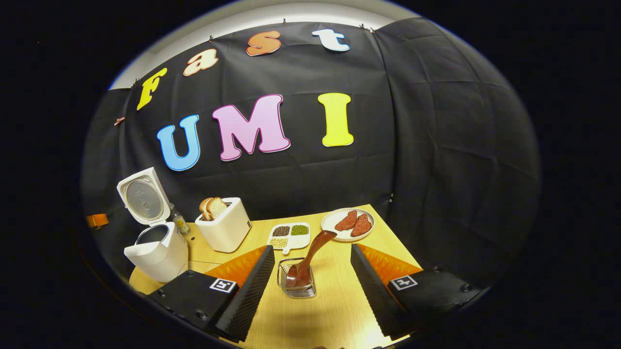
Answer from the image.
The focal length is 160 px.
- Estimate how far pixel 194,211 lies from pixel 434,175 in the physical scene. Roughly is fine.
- 52in.
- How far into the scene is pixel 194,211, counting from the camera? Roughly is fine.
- 27in.
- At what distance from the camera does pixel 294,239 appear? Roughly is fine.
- 20in.
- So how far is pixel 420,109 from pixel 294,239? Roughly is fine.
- 36in.
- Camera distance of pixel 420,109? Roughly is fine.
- 23in.
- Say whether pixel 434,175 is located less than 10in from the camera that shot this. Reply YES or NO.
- NO.
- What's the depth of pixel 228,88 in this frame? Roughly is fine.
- 22in.
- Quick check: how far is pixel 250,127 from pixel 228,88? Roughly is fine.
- 11in.
